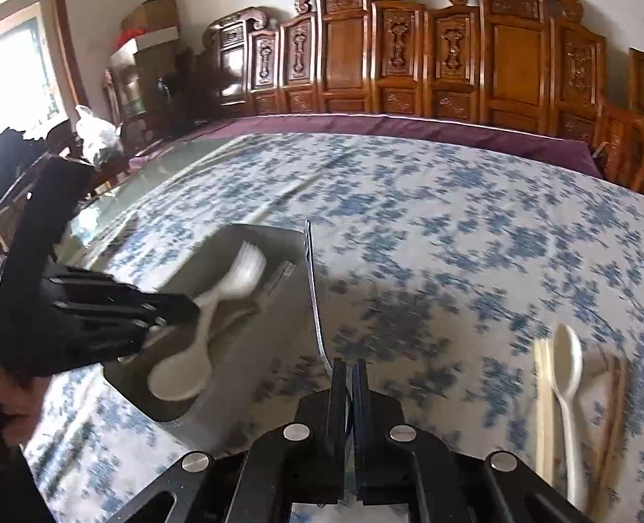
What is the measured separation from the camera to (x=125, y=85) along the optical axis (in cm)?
149.3

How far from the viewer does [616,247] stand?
288 mm

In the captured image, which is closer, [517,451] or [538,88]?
[517,451]

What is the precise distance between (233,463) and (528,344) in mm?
251

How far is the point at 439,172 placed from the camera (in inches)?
18.84

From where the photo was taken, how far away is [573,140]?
0.824 m

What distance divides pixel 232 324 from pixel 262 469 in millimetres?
247

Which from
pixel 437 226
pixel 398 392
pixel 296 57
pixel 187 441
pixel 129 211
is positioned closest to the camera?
pixel 187 441

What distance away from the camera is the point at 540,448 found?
6.15 inches

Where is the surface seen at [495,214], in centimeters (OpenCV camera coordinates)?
(22.2, -6.5, 37.1)

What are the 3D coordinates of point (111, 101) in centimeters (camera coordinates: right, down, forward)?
(-131.3, -101.4, 149.6)

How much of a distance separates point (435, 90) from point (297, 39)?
0.712 meters

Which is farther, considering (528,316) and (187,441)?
(528,316)

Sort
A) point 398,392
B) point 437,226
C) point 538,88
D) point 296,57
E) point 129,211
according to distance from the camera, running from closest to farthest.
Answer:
point 398,392, point 437,226, point 129,211, point 538,88, point 296,57

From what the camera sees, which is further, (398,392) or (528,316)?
(528,316)

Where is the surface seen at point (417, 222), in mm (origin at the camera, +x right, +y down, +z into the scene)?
(115, -49, 380)

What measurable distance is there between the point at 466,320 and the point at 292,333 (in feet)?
0.506

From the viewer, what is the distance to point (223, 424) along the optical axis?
20.2 centimetres

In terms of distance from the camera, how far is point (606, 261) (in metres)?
0.273

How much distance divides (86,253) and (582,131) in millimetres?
1473

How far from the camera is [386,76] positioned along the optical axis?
1.146 meters

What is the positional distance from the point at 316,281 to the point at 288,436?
10.04 inches

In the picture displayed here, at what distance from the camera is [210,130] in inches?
60.57
